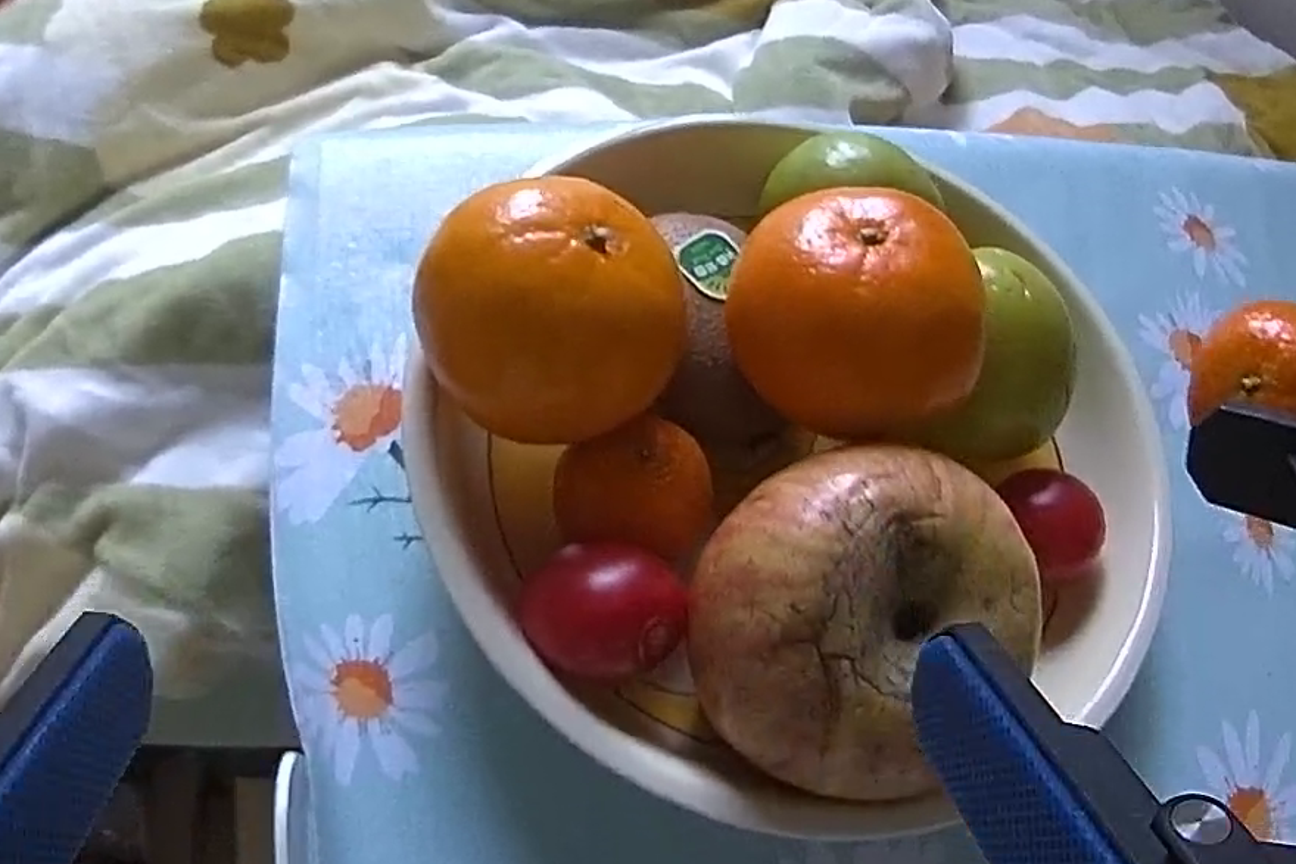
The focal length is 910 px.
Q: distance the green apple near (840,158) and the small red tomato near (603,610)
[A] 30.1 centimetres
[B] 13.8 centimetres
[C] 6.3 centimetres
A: [B] 13.8 centimetres
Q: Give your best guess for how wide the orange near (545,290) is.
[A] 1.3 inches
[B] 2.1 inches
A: [B] 2.1 inches
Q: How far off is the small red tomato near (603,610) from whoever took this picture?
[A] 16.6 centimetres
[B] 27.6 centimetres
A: [A] 16.6 centimetres
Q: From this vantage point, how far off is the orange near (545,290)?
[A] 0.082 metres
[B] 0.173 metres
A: [B] 0.173 metres
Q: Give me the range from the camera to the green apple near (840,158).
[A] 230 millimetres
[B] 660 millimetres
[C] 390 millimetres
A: [A] 230 millimetres
